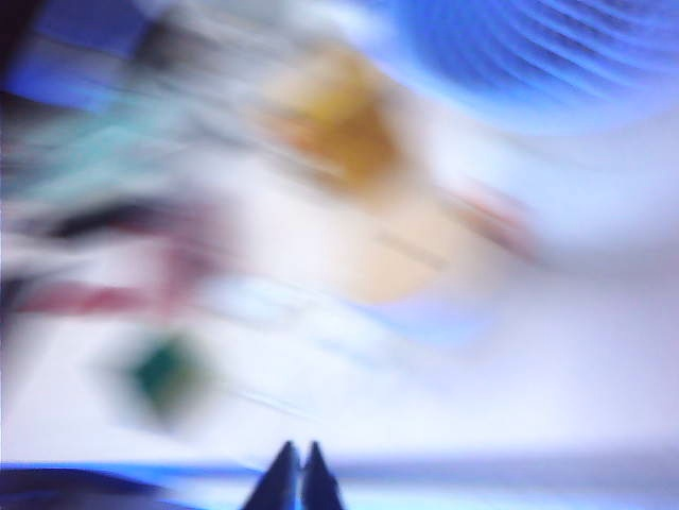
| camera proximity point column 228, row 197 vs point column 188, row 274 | point column 188, row 274 |
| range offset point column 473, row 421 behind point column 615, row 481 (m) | 0.05 |
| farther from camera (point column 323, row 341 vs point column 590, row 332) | point column 323, row 341 |
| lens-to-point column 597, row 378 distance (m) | 0.30 |
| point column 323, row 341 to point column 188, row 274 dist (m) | 0.20 |
